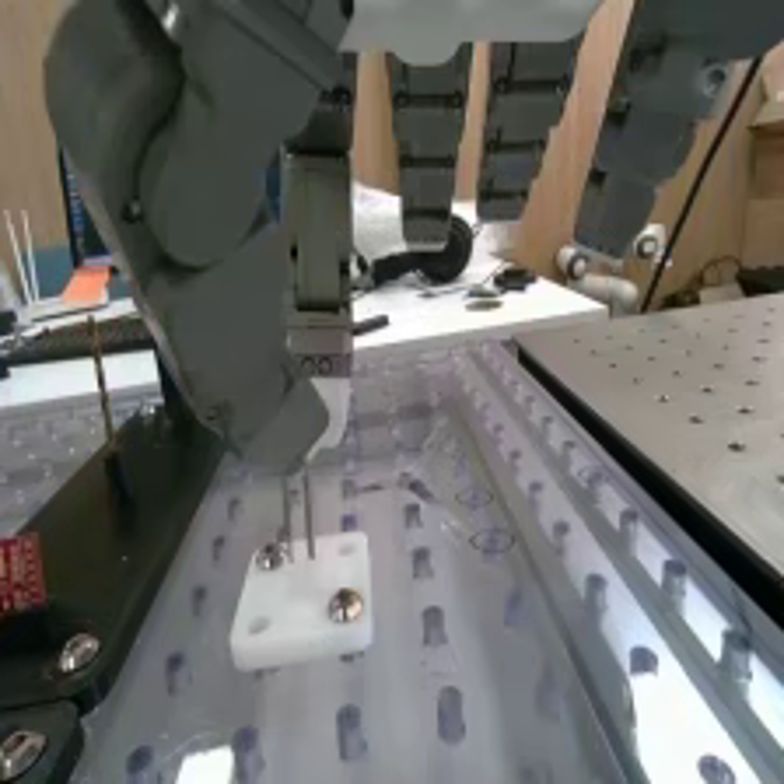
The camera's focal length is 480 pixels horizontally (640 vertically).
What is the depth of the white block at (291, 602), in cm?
14.0
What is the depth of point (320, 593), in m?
0.143
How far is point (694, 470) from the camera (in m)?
0.189
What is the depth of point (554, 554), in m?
0.156
